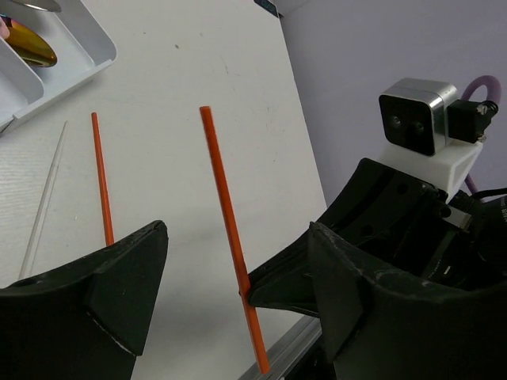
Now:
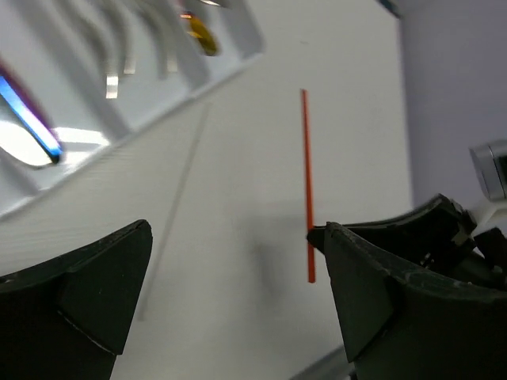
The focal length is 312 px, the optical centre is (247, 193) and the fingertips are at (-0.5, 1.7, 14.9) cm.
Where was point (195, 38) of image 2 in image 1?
[18, 47]
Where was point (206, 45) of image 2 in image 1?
[35, 54]
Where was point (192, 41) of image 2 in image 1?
[16, 51]
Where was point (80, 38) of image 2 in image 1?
out of view
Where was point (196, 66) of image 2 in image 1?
[27, 78]
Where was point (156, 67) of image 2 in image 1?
out of view
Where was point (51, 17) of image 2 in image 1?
out of view
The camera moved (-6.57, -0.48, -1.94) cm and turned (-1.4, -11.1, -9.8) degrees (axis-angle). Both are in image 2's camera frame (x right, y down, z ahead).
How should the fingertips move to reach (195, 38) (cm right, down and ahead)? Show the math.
In image 1: (18, 47)
Lens distortion: small
Without the rotation = (18, 47) rotated by (1.4, 11.1, 9.8) degrees = (123, 25)
Disparity in x = 123 − 195 = -72 px
Pixels from centre = 123 − 247 = -124 px
Depth = (focal length × move right − pixels from centre × move ahead) ÷ disparity = (312 × (-6.57) − (-124) × (-1.94)) ÷ (-72) = (-2049.84 − 240.56) ÷ (-72) = -2290.4 ÷ (-72) = 31.8 cm
Right of the camera = (x − centre x) × depth ÷ focal length = (195 − 247) × 31.8 ÷ 312 = -5.3 cm
Down from the camera = (y − centre y) × depth ÷ focal length = (38 − 193) × 31.8 ÷ 312 = -15.8 cm
From the fingertips = (right, down, depth) − fingertips = (-5.3, -15.8, 31.8) − (-0.5, 1.7, 14.9) = (-4.8, -17.5, 16.9) cm
Between the fingers? no
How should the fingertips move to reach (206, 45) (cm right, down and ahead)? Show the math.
In image 1: (35, 54)
Lens distortion: small
Without the rotation = (35, 54) rotated by (1.4, 11.1, 9.8) degrees = (136, 32)
Disparity in x = 136 − 206 = -70 px
Pixels from centre = 136 − 247 = -111 px
Depth = (focal length × move right − pixels from centre × move ahead) ÷ disparity = (312 × (-6.57) − (-111) × (-1.94)) ÷ (-70) = (-2049.84 − 215.34) ÷ (-70) = -2265.18 ÷ (-70) = 32.4 cm
Right of the camera = (x − centre x) × depth ÷ focal length = (206 − 247) × 32.4 ÷ 312 = -4.3 cm
Down from the camera = (y − centre y) × depth ÷ focal length = (45 − 193) × 32.4 ÷ 312 = -15.4 cm
From the fingertips = (right, down, depth) − fingertips = (-4.3, -15.4, 32.4) − (-0.5, 1.7, 14.9) = (-3.8, -17.1, 17.5) cm
Between the fingers? no
